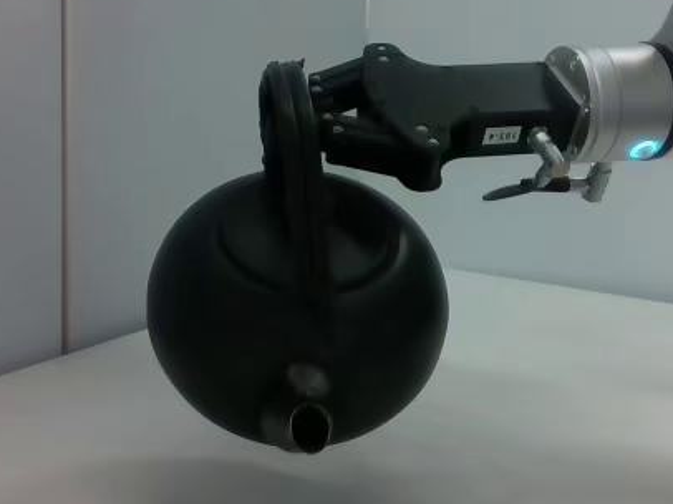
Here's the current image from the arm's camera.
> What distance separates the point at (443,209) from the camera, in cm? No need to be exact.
97 cm
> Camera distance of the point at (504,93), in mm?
439 mm
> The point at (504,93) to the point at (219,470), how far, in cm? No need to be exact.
22 cm
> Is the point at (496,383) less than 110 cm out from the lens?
Yep
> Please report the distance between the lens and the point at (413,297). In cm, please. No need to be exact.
38 cm
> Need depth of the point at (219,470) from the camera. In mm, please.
494 mm
